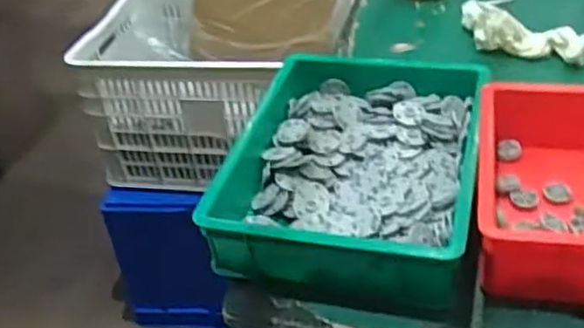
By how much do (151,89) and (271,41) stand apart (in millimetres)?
376

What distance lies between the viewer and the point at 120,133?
4.935ft

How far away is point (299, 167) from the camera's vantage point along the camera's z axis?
2.756ft

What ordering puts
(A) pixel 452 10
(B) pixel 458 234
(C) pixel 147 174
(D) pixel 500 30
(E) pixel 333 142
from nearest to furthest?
(B) pixel 458 234 → (E) pixel 333 142 → (D) pixel 500 30 → (A) pixel 452 10 → (C) pixel 147 174

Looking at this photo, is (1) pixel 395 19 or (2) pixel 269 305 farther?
(1) pixel 395 19

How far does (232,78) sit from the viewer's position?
1.399 meters

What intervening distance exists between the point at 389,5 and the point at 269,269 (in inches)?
29.63

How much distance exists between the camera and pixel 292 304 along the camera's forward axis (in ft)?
2.327

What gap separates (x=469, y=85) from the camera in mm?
897

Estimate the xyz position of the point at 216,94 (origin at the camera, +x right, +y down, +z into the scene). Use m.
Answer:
(-0.157, -0.144, 1.417)

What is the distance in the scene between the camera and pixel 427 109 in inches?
35.08

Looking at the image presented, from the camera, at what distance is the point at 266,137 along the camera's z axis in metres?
0.879

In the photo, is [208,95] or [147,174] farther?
[147,174]

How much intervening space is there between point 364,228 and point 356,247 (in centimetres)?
8.6

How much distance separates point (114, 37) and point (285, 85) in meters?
0.848

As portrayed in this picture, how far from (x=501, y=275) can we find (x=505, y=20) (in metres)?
0.578

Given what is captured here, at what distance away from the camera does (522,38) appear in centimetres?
109.7

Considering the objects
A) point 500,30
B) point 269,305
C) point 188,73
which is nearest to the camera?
point 269,305

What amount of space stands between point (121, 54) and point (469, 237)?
3.837 feet

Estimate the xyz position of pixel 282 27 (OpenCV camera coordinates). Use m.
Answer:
(-0.024, -0.338, 1.684)

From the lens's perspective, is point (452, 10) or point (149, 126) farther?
point (149, 126)

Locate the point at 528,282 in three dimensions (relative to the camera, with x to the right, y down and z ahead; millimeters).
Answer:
(230, 115, 666)

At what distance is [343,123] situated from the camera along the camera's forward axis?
88.5cm
